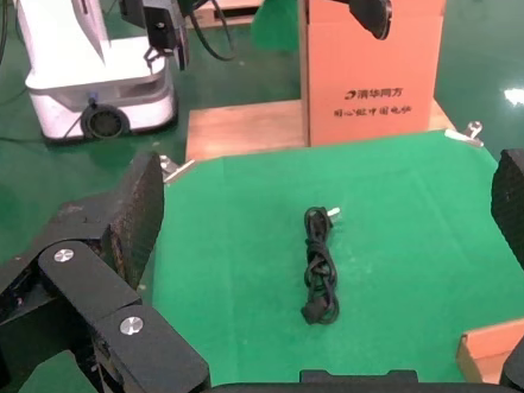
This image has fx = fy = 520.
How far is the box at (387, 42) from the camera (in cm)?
158.6
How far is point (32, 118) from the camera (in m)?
2.462
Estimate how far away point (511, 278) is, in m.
0.709
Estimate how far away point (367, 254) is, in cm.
75.4
